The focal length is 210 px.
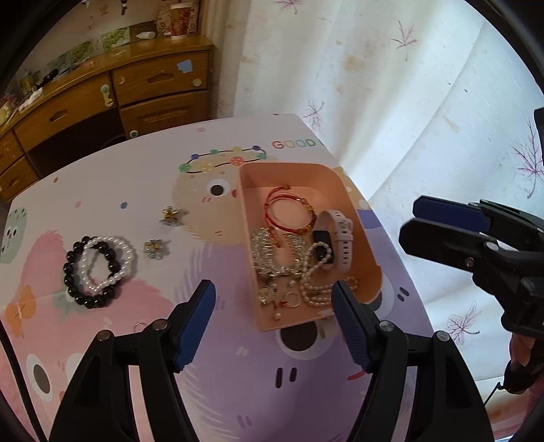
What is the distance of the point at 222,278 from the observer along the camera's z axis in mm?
209

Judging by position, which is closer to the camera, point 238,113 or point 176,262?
point 176,262

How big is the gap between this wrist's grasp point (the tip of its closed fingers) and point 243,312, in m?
0.085

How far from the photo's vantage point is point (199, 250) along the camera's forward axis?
0.218 meters

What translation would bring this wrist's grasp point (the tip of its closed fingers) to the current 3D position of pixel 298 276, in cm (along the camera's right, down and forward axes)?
(3.0, 1.4, 8.7)

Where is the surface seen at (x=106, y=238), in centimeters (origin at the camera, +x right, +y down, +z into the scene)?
(-19.4, 0.9, 19.0)

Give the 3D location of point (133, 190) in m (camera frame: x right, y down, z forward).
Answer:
(-0.186, -0.055, 0.235)

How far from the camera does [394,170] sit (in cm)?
23.3

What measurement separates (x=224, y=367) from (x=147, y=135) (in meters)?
0.361

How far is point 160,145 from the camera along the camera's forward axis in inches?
11.08

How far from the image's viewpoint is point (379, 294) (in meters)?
0.234

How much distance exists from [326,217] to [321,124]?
21.5 cm

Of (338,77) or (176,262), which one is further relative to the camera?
(338,77)

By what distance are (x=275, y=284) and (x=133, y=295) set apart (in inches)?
6.01

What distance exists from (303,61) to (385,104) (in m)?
0.195

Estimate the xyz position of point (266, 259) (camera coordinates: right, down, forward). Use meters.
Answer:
(-0.005, 0.029, 0.209)

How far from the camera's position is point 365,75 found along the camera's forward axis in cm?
20.4

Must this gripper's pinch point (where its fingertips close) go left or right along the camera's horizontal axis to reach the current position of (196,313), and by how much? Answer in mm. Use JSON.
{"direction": "left", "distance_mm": 34}

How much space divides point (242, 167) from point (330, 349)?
22.2 cm

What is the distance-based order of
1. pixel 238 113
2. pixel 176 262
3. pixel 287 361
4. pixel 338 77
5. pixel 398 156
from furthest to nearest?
pixel 238 113 → pixel 398 156 → pixel 338 77 → pixel 176 262 → pixel 287 361

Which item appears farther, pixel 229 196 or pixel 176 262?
pixel 229 196

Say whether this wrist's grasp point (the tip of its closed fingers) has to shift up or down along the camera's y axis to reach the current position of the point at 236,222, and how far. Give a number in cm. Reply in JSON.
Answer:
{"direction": "up", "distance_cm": 4.5}

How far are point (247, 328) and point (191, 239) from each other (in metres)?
0.113

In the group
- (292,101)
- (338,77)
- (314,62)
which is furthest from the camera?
(292,101)

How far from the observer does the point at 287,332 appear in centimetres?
19.4

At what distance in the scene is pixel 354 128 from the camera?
0.906 ft

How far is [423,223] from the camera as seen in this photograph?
0.265ft
